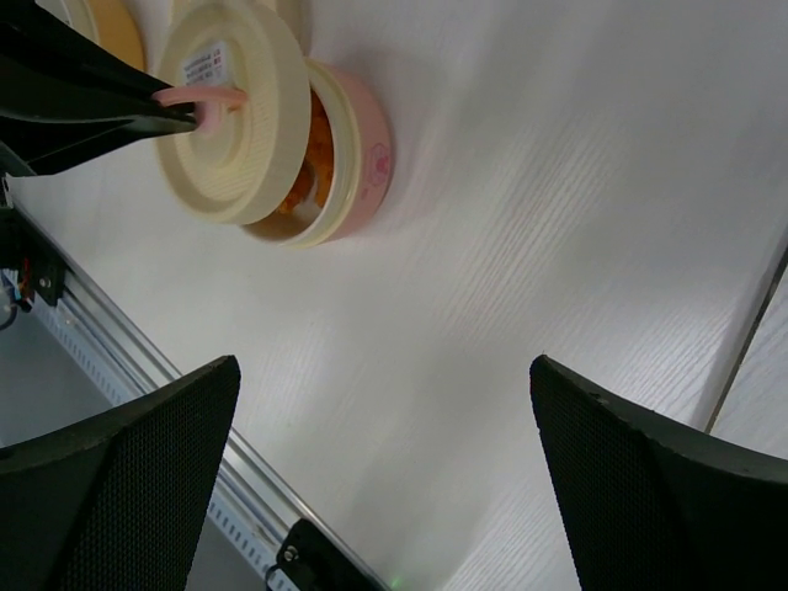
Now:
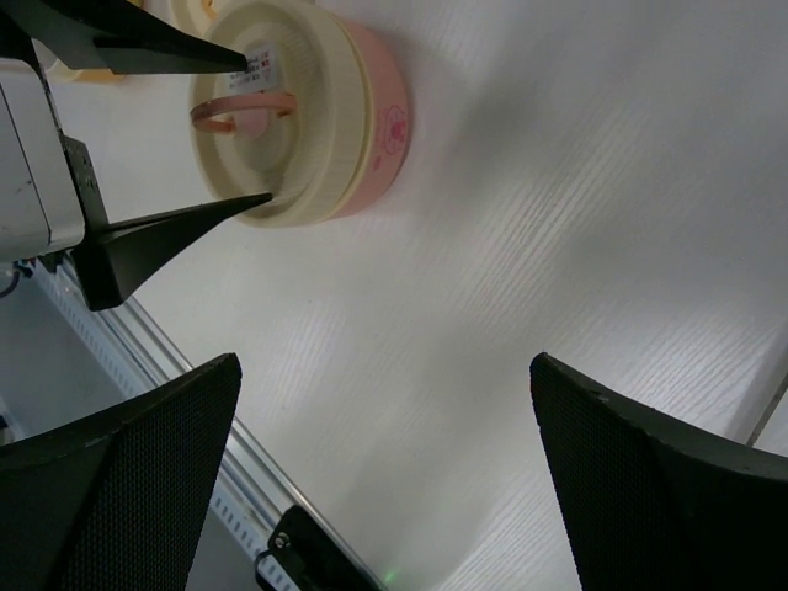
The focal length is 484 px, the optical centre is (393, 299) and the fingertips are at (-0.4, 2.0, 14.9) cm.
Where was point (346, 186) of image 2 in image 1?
[339, 215]
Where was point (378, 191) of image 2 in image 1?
[366, 217]
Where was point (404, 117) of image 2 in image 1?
[387, 152]
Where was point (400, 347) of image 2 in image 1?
[399, 362]
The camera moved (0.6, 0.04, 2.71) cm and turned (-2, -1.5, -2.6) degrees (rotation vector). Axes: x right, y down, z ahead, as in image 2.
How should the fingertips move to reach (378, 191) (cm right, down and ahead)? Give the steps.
Match in image 1: (366, 217)
Lens distortion: small
Without the rotation = (366, 217) rotated by (2, 1.5, 2.6) degrees = (383, 199)
Disparity in y = 199 - 191 = 8 px, too small to triangulate
Depth ≈ 27.7 cm
Right of the camera = (x - centre x) × depth / focal length = (378 - 393) × 27.7 / 484 = -0.9 cm
Down from the camera = (y - centre y) × depth / focal length = (191 - 299) × 27.7 / 484 = -6.2 cm
From the fingertips = (right, down, depth) - fingertips = (-0.9, -6.2, 27.7) - (-0.4, 2.0, 14.9) = (-0.5, -8.2, 12.8) cm
Between the fingers? no
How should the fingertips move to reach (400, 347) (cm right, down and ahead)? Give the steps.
Match in image 1: (399, 362)
Lens distortion: small
Without the rotation = (399, 362) rotated by (2, 1.5, 2.6) degrees = (409, 345)
Disparity in x = 409 - 400 = 9 px, too small to triangulate
Depth ≈ 31.6 cm
Right of the camera = (x - centre x) × depth / focal length = (400 - 393) × 31.6 / 484 = 0.5 cm
Down from the camera = (y - centre y) × depth / focal length = (347 - 299) × 31.6 / 484 = 3.1 cm
From the fingertips = (right, down, depth) - fingertips = (0.5, 3.1, 31.6) - (-0.4, 2.0, 14.9) = (0.9, 1.1, 16.7) cm
Between the fingers? no
